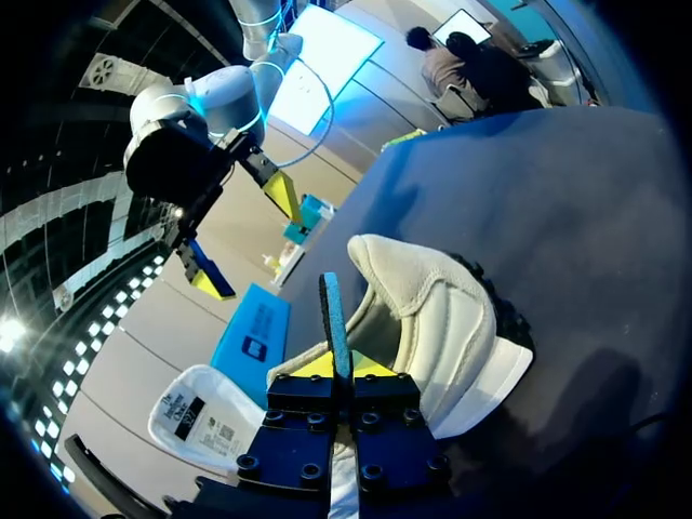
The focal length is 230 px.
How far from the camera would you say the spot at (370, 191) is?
Around 25 in.
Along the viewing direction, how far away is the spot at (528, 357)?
Depth: 4 in.
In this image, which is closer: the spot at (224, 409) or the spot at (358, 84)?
The spot at (224, 409) is in front.
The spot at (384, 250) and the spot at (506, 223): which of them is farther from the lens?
It would be the spot at (506, 223).
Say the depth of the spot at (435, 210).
I'd estimate 12 in.
